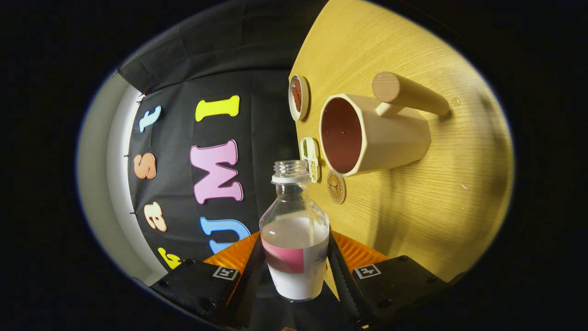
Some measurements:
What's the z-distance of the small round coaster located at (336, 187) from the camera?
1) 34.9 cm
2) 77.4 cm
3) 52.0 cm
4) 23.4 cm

1)

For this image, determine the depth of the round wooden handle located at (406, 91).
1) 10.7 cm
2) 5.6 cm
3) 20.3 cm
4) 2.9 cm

2)

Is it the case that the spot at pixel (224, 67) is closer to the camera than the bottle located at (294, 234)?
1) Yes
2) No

2)

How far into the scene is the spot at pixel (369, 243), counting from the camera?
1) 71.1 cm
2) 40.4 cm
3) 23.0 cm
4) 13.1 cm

3)

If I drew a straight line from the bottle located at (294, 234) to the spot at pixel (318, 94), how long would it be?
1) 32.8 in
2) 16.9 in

2)

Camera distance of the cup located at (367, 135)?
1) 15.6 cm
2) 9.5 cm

2)

